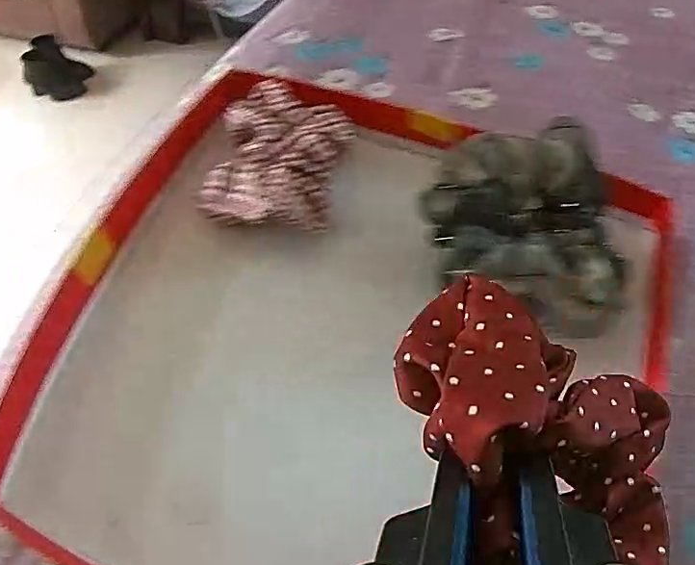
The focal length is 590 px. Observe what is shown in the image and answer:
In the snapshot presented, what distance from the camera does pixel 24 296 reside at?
126.2 cm

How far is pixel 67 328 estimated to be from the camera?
263 millimetres

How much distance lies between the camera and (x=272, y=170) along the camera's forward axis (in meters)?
0.274

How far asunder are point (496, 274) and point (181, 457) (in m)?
0.152

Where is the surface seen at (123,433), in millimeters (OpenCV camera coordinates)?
(-102, 63, 244)

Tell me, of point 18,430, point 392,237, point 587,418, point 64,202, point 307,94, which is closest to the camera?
point 587,418

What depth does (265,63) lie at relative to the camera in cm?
38.3

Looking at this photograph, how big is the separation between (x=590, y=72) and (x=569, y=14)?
82 millimetres

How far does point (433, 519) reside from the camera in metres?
0.090

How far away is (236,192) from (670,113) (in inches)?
11.56

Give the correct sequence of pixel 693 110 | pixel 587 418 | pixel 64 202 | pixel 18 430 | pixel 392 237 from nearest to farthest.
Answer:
1. pixel 587 418
2. pixel 18 430
3. pixel 392 237
4. pixel 693 110
5. pixel 64 202

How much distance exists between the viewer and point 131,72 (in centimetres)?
166.4

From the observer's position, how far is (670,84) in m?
0.374

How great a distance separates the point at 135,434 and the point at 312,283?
10.8 cm

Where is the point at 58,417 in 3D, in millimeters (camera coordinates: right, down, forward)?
(-138, 58, 247)

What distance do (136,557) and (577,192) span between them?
25.1cm

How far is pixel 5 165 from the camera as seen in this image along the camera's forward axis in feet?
4.983

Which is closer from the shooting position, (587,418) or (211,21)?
(587,418)

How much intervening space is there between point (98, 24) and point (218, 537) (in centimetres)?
187.7

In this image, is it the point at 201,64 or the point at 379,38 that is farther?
the point at 201,64

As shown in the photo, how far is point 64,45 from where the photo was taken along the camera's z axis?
174.9cm

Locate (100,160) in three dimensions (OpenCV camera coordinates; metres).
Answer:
(-0.675, -0.321, 1.471)

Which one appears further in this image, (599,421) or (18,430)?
(18,430)
